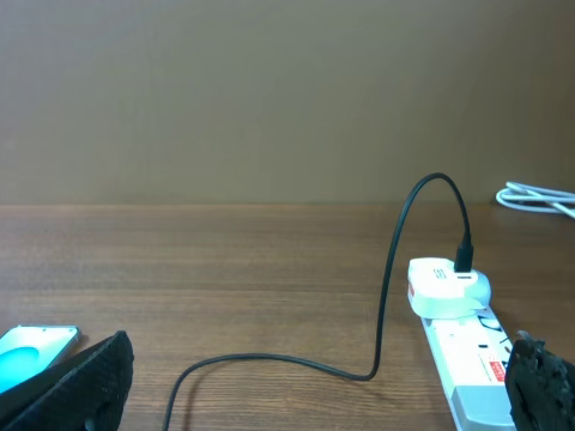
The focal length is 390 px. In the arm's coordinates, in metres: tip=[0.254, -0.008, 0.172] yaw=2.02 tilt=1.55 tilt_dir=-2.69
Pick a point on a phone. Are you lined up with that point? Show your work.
Phone: at (32, 346)
Where the gripper would land if lowered straight down: below the image
Gap right in the image: about -0.254 m
Gap up in the image: about 0.185 m
Image right, in the arm's axes = (cos(yaw), sin(yaw)) = (cos(2.02), sin(2.02)) = (-0.434, 0.901)
Image up, in the arm's axes = (-sin(yaw), cos(yaw)) = (-0.901, -0.434)
Move = gap right * image right + gap up * image up = -0.254 * (-0.434, 0.901) + 0.185 * (-0.901, -0.434) = (-0.056, -0.309) m
New position = tip + move = (0.254, -0.008) + (-0.056, -0.309) = (0.198, -0.317) m
Distance to move = sqrt((-0.056)^2 + (-0.309)^2) = 0.314 m
Lined up (within 0.02 m)? 0.314 >= 0.02, so no
